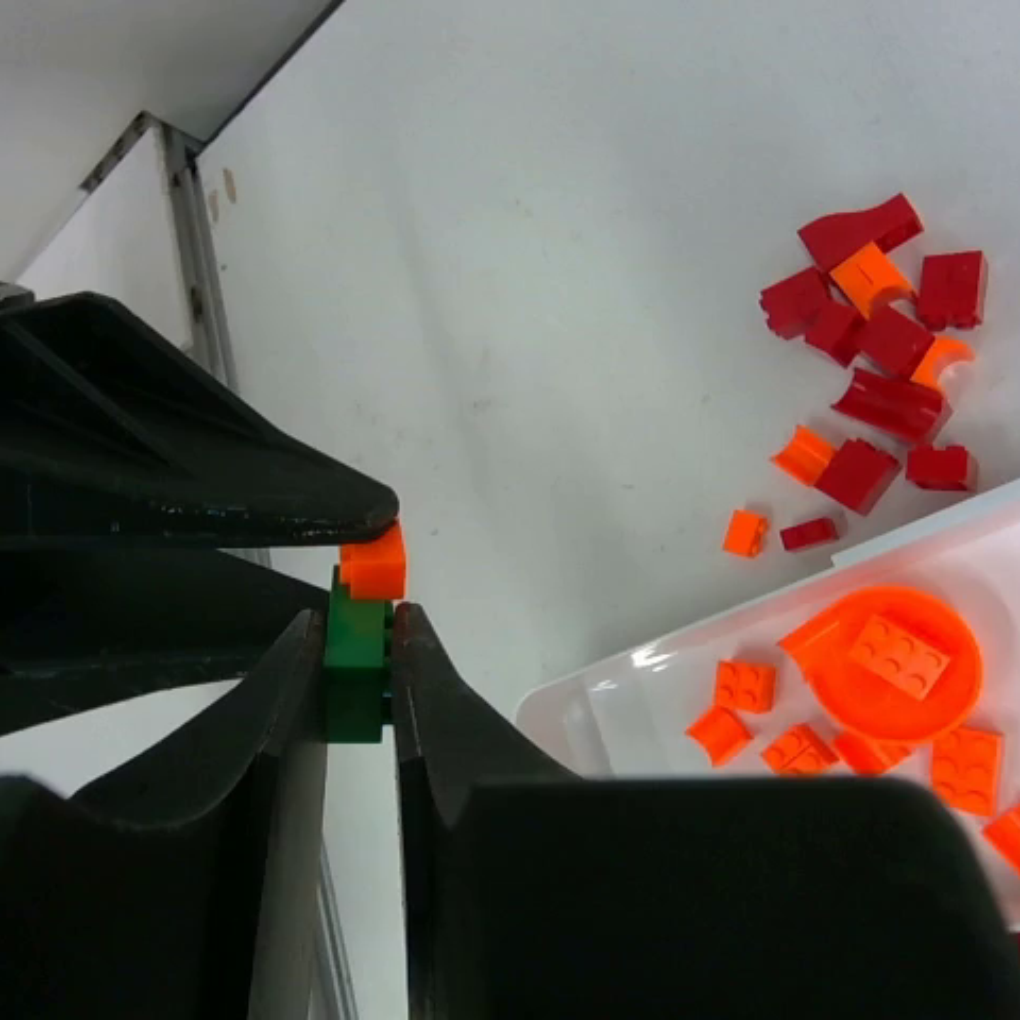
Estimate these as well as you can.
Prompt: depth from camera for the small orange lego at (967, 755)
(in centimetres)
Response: Approx. 24.3 cm

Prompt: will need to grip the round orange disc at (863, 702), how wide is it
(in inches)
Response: Approx. 1.8 in

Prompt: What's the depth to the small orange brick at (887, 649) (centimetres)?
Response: Approx. 25.2 cm

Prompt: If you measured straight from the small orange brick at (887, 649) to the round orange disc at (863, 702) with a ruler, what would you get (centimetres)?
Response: Approx. 1.9 cm

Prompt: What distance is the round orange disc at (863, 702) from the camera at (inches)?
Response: Approx. 10.1 in

